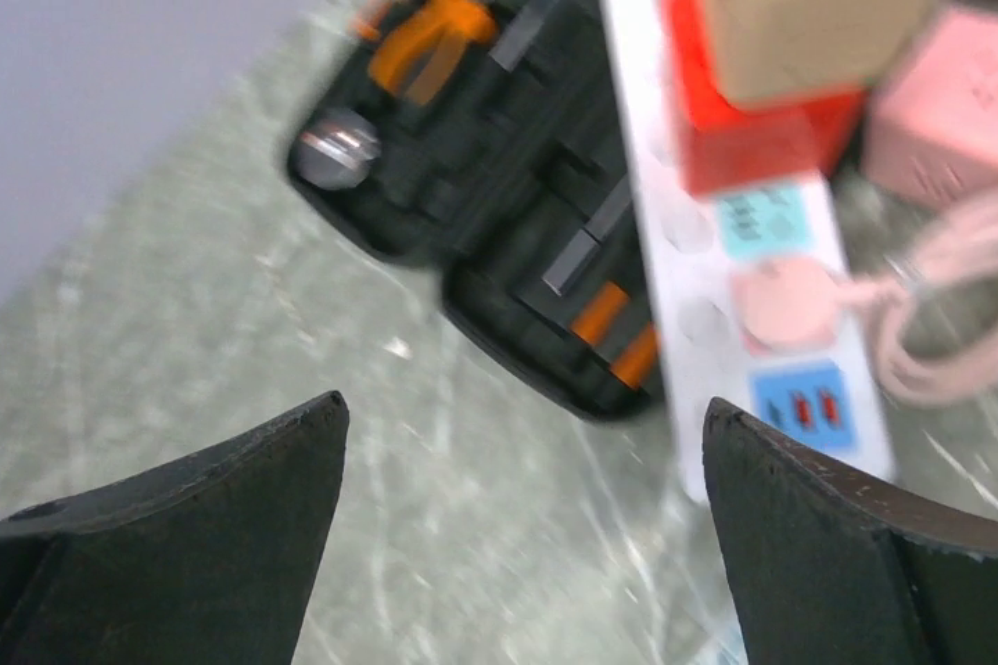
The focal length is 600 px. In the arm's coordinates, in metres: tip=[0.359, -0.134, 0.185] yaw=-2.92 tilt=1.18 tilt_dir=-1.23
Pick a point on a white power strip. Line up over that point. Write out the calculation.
White power strip: at (808, 391)
Going straight down, the gripper lands at: (633, 457)
Gap right in the picture ≈ 0.079 m
Gap up in the picture ≈ 0.020 m
Picture right, in the arm's axes = (cos(yaw), sin(yaw)) = (cos(-2.92), sin(-2.92)) = (-0.976, -0.220)
Picture up, in the arm's axes = (-sin(yaw), cos(yaw)) = (0.220, -0.976)
Move = gap right × picture right + gap up × picture up = 0.079 × (-0.976, -0.220) + 0.020 × (0.220, -0.976) = (-0.073, -0.037) m
Goal = tip + move = (0.359, -0.134) + (-0.073, -0.037) = (0.286, -0.171) m
Length of the move = √((-0.073)² + (-0.037)²) = 0.082 m
Already lined up (within 0.02 m)? 0.082 ≥ 0.02, so no
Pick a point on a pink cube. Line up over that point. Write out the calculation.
Pink cube: at (988, 76)
Going straight down, the gripper lands at: (633, 457)
Gap right in the picture ≈ 0.160 m
Gap up in the picture ≈ 0.144 m
Picture right, in the arm's axes = (cos(yaw), sin(yaw)) = (cos(-2.92), sin(-2.92)) = (-0.976, -0.220)
Picture up, in the arm's axes = (-sin(yaw), cos(yaw)) = (0.220, -0.976)
Move = gap right × picture right + gap up × picture up = 0.160 × (-0.976, -0.220) + 0.144 × (0.220, -0.976) = (-0.124, -0.176) m
Goal = tip + move = (0.359, -0.134) + (-0.124, -0.176) = (0.235, -0.310) m
Length of the move = √((-0.124)² + (-0.176)²) = 0.215 m
Already lined up (within 0.02 m)? 0.215 ≥ 0.02, so no
